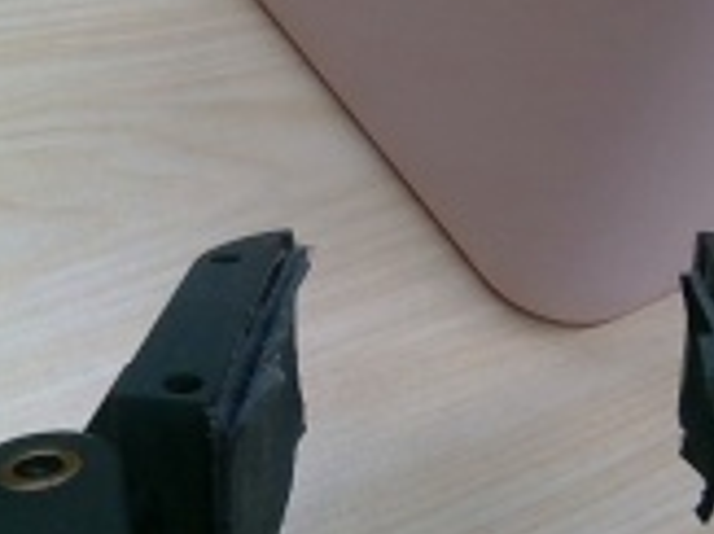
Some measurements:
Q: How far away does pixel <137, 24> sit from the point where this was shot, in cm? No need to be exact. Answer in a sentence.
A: From the viewpoint of this photo, pixel <137, 24> is 22 centimeters away.
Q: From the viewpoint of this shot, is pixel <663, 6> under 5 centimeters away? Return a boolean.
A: False
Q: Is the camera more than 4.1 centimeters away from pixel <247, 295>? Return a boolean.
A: True
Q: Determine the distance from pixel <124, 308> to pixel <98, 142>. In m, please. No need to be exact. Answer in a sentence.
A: The Euclidean distance from pixel <124, 308> to pixel <98, 142> measures 0.04 meters.
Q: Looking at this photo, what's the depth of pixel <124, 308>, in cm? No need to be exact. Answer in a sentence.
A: Pixel <124, 308> lies at roughly 17 centimeters from the camera.
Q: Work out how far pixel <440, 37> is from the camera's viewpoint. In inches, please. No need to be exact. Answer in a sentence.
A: The z-distance from the camera to pixel <440, 37> is 7 inches.
